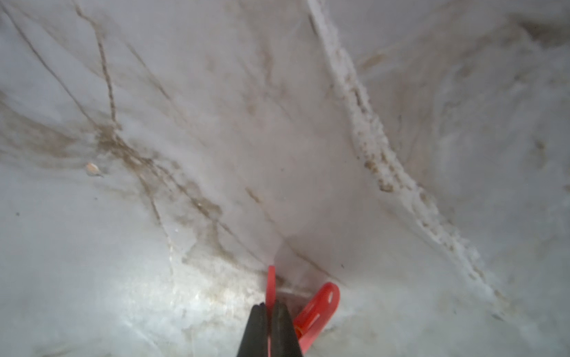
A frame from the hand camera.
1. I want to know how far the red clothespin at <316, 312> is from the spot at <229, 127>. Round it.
8cm
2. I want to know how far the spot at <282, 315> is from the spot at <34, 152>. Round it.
12cm
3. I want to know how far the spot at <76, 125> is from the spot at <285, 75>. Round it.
8cm
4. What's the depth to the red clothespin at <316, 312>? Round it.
10cm
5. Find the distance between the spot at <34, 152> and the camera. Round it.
9cm
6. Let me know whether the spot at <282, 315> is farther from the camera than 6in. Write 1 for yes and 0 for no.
0
